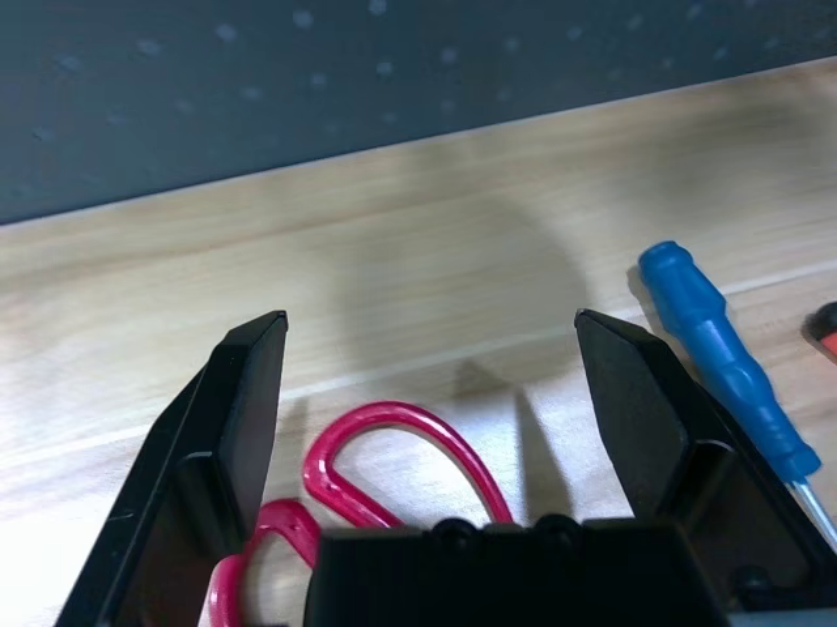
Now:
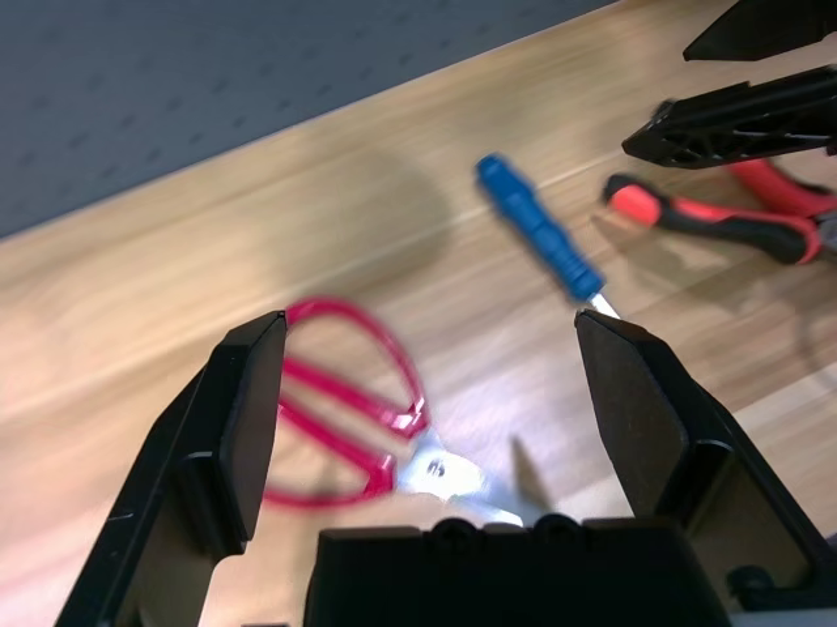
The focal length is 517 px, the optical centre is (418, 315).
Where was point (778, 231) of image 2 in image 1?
out of view
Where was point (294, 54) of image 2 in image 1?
[425, 55]
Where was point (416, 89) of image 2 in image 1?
[561, 126]
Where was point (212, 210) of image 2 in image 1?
[271, 241]
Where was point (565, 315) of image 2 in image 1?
hidden
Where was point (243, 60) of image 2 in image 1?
[357, 52]
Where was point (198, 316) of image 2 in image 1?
hidden
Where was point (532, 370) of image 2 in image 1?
hidden
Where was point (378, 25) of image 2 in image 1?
[543, 36]
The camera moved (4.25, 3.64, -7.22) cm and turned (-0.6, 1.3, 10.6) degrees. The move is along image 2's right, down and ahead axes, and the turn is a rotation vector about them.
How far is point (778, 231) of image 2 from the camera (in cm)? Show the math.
Same point in image 1: out of view, so can't triangulate
Depth ≈ 23.2 cm
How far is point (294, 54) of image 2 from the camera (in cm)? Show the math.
Same point in image 1: (425, 55)
Lens distortion: small
With the camera's turn undone = (425, 55) rotated by (0.6, -1.3, -10.6) degrees = (365, 52)
Shift in x = 365 - 294 = 71 px
Pixels from centre = 365 - 418 = -53 px
Depth = (focal length × move right - pixels from centre × move ahead) / shift = (517 × 4.25 - (-53) × (-7.22)) / 71 = (2197.25 - 382.66) / 71 = 1814.59 / 71 = 25.6 cm
